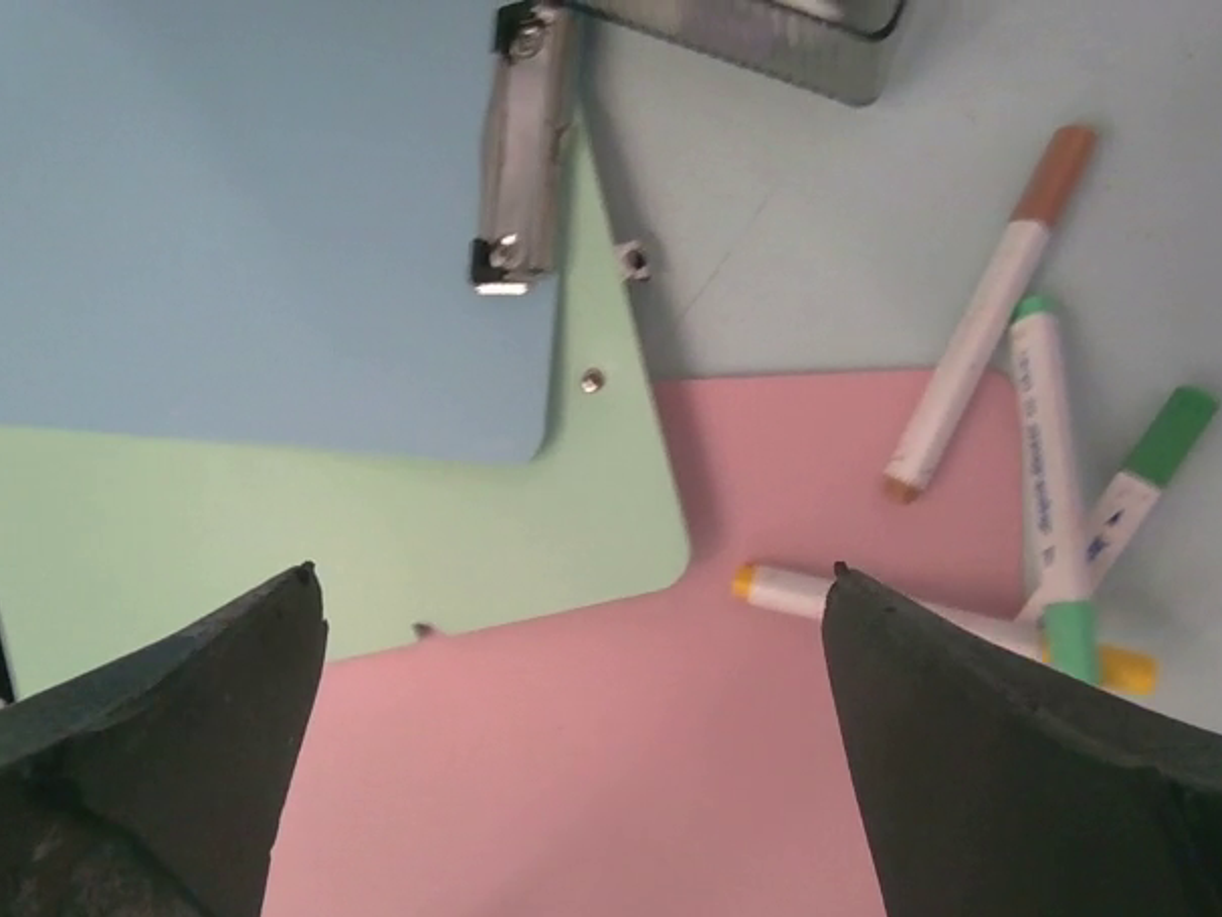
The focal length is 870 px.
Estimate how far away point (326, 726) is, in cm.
33.8
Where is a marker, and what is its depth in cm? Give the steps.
Position in the image: (1004, 281)
Edges: (895, 499), (1082, 125)
Size in the image = sqrt((1082 - 895)^2 + (499 - 125)^2) = 418 px
Real size ≈ 12.2 cm
Distance from the camera = focal length * real size / size in the image = 870 * 12.2 / 418 = 25.4 cm
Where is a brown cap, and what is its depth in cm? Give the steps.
Position in the image: (1069, 150)
Edges: (1033, 220), (1083, 125)
Size in the image = sqrt((1083 - 1033)^2 + (220 - 125)^2) = 107 px
Real size ≈ 3.0 cm
Distance from the camera = focal length * real size / size in the image = 870 * 3.0 / 107 = 24.4 cm
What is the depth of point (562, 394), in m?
0.298
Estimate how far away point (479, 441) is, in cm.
30.4
